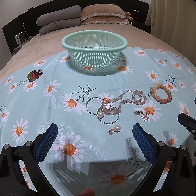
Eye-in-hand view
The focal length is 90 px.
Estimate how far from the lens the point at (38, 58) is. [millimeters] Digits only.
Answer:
346
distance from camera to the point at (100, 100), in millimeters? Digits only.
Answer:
201
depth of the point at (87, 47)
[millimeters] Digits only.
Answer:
342
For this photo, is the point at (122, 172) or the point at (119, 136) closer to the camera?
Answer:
point at (122, 172)
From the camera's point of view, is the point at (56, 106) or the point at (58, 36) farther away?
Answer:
point at (58, 36)
